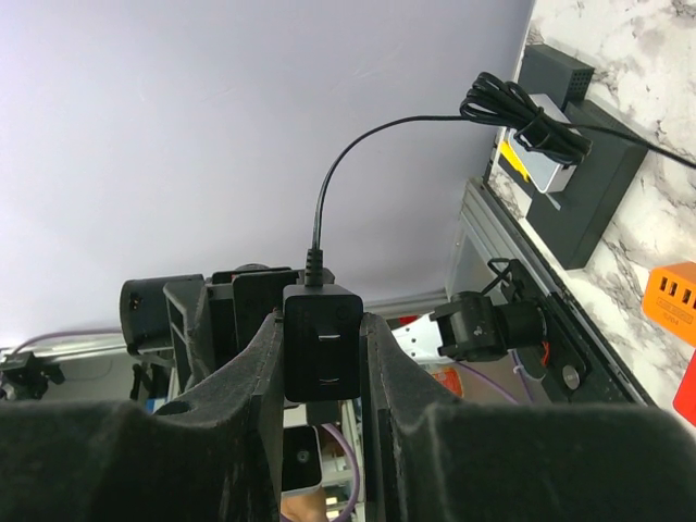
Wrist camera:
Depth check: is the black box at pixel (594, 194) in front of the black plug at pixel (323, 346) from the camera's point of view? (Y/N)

N

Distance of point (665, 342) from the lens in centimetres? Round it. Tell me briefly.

Around 40 cm.

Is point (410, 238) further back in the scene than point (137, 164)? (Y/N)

Y

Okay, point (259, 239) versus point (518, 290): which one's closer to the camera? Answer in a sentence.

The closer one is point (518, 290).

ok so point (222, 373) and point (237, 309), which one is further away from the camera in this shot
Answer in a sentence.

The more distant is point (237, 309).

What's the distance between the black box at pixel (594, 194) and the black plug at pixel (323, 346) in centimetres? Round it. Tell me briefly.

41 cm or so.

